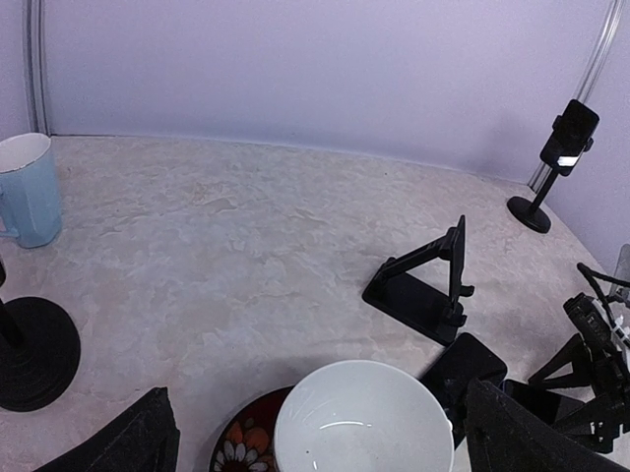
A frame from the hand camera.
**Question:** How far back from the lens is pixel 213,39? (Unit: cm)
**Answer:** 48.9cm

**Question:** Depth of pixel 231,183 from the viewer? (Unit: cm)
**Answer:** 48.6cm

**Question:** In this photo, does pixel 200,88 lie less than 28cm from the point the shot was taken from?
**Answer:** no

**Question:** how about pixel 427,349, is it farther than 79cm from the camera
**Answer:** no

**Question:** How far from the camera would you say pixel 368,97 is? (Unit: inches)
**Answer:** 24.2in

